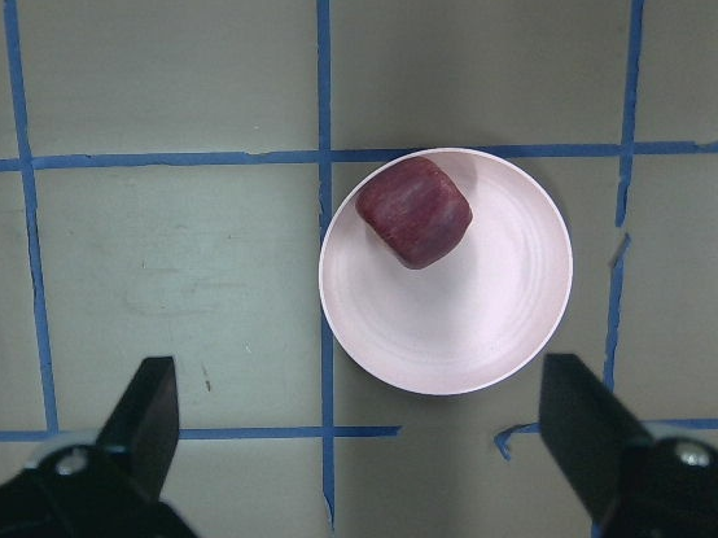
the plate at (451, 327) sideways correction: right 9 cm
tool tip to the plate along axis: 33 cm
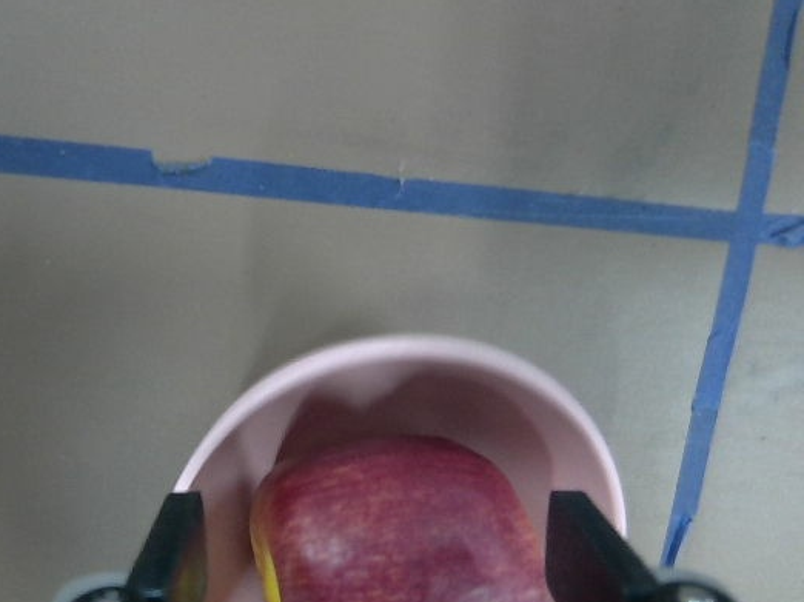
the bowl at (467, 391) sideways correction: right 3 cm
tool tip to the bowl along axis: 6 cm
